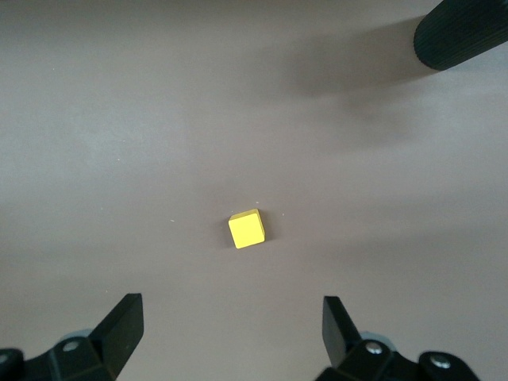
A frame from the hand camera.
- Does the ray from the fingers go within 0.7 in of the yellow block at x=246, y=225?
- no
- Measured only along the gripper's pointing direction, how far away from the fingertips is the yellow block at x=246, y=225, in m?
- 0.332 m
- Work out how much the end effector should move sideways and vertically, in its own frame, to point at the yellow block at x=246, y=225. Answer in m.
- 0.001 m left / 0.034 m down
